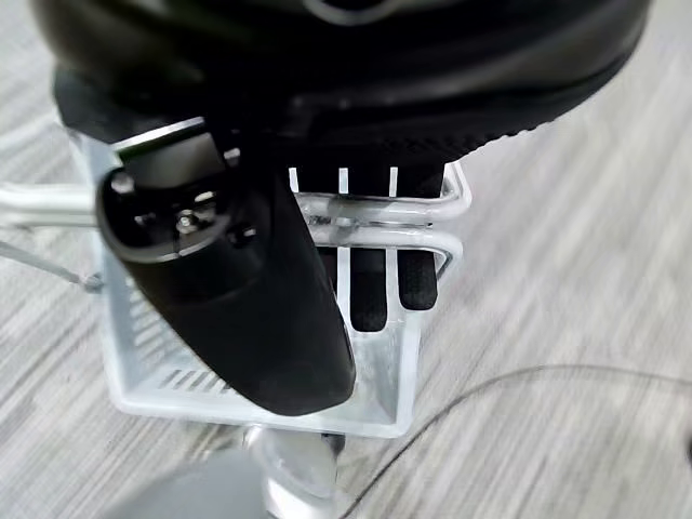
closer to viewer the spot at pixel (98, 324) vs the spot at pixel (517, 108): spot at pixel (517, 108)
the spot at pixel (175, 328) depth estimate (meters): 0.056
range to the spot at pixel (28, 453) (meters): 0.543
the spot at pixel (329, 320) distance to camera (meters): 0.071
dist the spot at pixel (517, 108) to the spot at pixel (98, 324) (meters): 0.755
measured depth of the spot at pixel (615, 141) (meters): 0.782
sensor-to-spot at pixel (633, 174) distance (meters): 0.751
